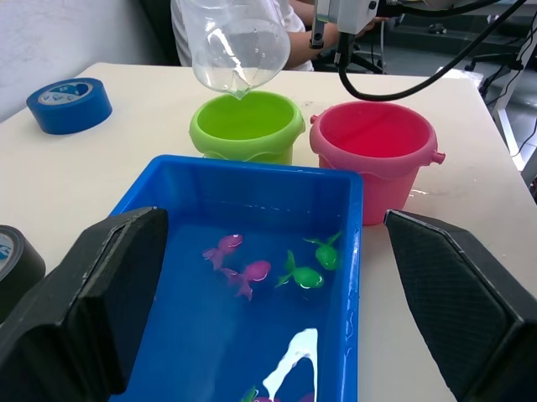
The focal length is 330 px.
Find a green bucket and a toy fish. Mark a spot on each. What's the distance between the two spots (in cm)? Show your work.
Green bucket: at (254, 129), depth ~ 40.1 cm
Toy fish: at (228, 243), depth ~ 32.6 cm
Gap in the image plane ~ 13.0 cm
Depth gap = 40.1 - 32.6 = 7.5 cm
Distance = sqrt(gap in the image plane**2 + depth gap**2) = sqrt(13.0**2 + 7.5**2) = 15.0 cm
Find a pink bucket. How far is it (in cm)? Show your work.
Location: (381, 141)
Edges: (343, 103), (409, 191)
Size in the image = sqrt((409 - 343)**2 + (191 - 103)**2) = 110 px
Real size ~ 11.7 cm
Depth = focal length * real size / size in the image = 330 * 11.7 / 110 = 35.1 cm
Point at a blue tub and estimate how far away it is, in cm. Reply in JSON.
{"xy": [211, 347], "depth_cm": 25.0}
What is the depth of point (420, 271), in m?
0.08
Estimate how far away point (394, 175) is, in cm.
28.6
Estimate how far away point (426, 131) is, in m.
0.32
